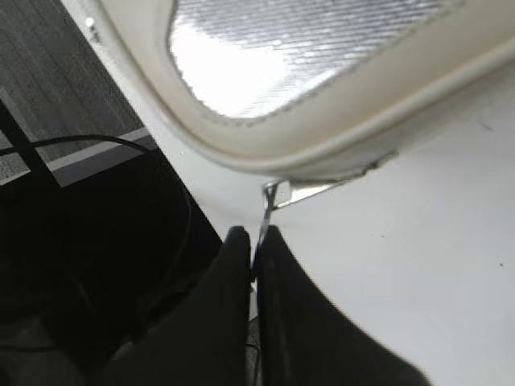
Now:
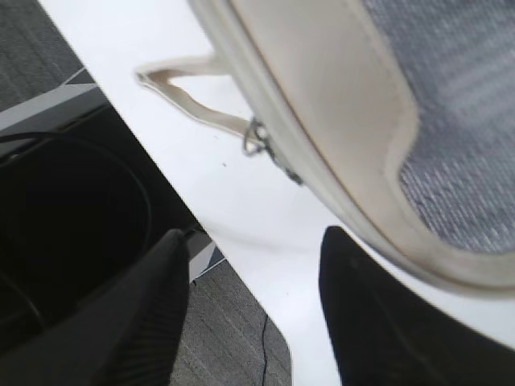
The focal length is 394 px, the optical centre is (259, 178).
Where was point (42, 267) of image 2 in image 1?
[91, 256]
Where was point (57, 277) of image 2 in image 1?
[104, 267]
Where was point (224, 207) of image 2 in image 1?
[199, 174]
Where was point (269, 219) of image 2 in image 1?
[239, 185]
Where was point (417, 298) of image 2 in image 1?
on the gripper
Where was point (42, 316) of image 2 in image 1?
[85, 299]
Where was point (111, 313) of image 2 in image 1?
on the gripper
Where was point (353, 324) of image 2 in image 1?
on the gripper
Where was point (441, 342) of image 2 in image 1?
on the gripper
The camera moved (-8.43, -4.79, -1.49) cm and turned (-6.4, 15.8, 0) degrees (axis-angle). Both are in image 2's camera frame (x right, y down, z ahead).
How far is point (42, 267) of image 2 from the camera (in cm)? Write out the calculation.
In image 1: (91, 256)
Lens distortion: small
Without the rotation = (91, 256) rotated by (6.4, -15.8, 0) degrees = (-54, 221)
Shift in x = -54 − 42 = -96 px
Pixels from centre = -54 − 259 = -313 px
Depth = (focal length × move right − pixels from centre × move ahead) / shift = (394 × (-8.43) − (-313) × (-1.49)) / (-96) = (-3321.42 − 466.37) / (-96) = -3787.79 / (-96) = 39.5 cm
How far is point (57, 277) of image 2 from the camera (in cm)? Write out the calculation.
In image 1: (104, 267)
Lens distortion: small
Without the rotation = (104, 267) rotated by (6.4, -15.8, 0) degrees = (-36, 232)
Shift in x = -36 − 57 = -93 px
Pixels from centre = -36 − 259 = -295 px
Depth = (focal length × move right − pixels from centre × move ahead) / shift = (394 × (-8.43) − (-295) × (-1.49)) / (-93) = (-3321.42 − 439.55) / (-93) = -3760.97 / (-93) = 40.4 cm
